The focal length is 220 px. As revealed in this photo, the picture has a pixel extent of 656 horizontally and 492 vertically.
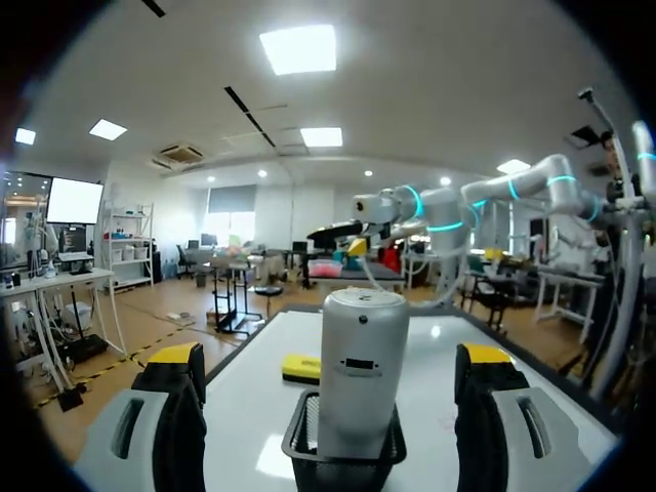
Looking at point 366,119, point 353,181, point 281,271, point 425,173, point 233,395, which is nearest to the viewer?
point 233,395

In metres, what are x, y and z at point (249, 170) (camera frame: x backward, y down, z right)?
(-4.104, -1.741, -1.751)

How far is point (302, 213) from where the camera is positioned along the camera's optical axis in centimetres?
474.6

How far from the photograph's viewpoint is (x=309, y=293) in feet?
12.575

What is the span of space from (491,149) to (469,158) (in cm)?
56.7

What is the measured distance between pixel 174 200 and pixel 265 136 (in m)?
3.040

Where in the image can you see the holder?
(342, 475)

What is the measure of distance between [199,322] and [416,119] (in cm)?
372.1

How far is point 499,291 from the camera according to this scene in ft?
6.283

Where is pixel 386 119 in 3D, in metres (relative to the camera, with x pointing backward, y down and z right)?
(-2.409, -1.766, 0.712)

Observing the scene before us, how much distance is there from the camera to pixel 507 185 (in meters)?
0.532

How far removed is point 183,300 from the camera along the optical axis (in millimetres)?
2806

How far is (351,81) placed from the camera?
1.705 metres

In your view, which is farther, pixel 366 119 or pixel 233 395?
pixel 366 119

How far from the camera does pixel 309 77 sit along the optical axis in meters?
1.643

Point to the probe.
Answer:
(361, 370)

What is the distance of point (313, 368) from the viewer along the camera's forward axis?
313 millimetres

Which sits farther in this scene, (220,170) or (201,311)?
(220,170)

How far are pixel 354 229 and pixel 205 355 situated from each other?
1779mm
